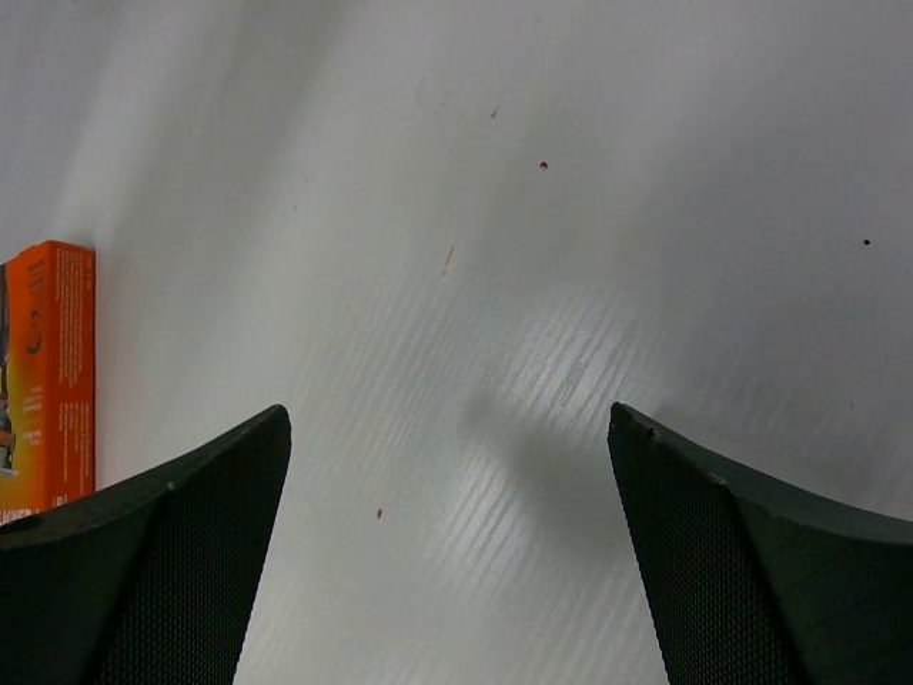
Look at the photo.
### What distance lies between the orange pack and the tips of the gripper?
276 millimetres

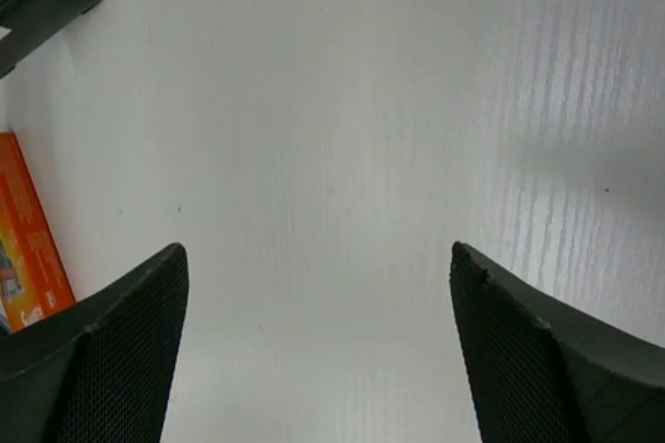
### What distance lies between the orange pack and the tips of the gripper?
406 millimetres

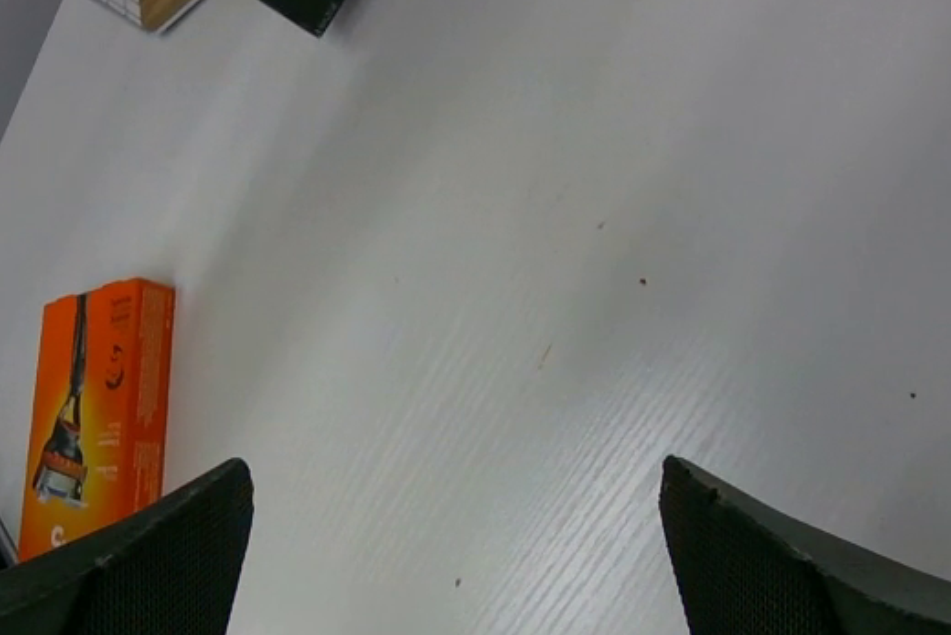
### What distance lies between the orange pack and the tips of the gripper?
325 millimetres

